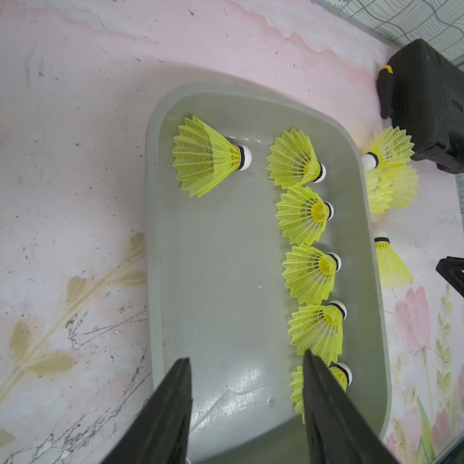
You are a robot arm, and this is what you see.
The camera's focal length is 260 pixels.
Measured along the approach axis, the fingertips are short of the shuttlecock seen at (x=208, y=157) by 17.3cm.
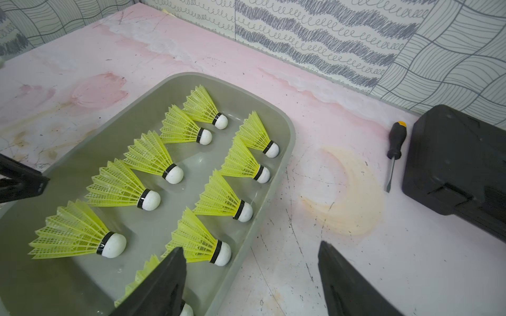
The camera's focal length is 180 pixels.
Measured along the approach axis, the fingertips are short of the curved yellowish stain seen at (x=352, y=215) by 14.9cm.
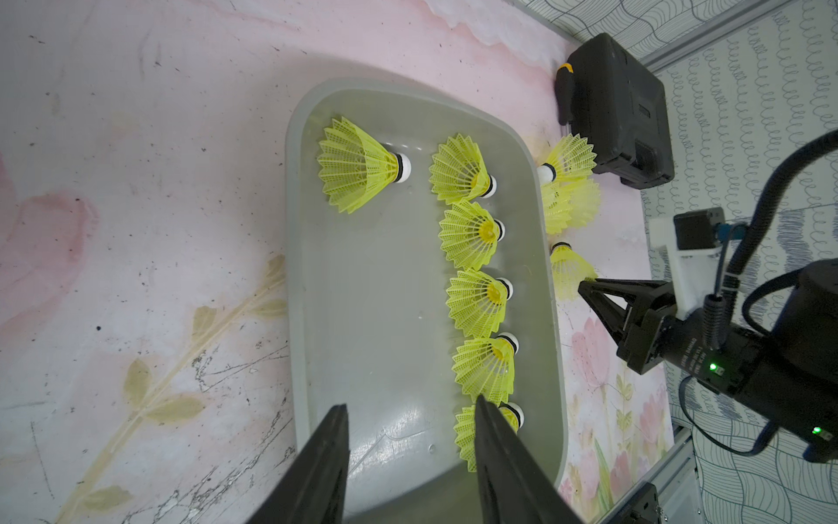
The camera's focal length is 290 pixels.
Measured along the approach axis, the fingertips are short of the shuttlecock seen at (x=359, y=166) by 16.7cm.
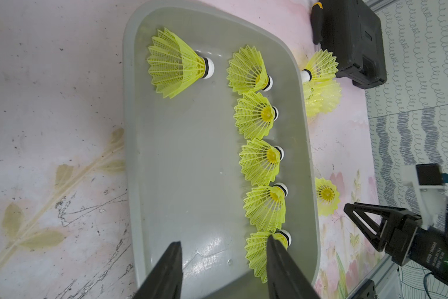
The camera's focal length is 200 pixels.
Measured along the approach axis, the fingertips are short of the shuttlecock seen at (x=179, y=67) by 15.6cm.
